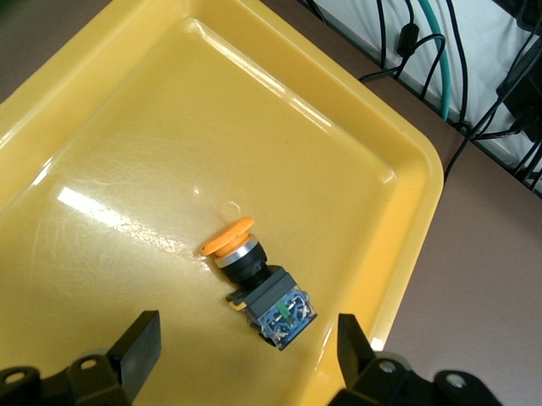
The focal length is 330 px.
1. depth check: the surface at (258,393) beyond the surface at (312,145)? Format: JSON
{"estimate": false}
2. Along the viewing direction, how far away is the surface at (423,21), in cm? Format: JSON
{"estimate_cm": 34.4}
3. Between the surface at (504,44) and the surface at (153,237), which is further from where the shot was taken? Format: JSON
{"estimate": "surface at (504,44)"}
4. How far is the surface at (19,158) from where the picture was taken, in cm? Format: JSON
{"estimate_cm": 17.7}
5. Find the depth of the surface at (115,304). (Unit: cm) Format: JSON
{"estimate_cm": 19.2}
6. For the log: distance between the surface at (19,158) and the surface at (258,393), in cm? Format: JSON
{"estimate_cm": 20.0}
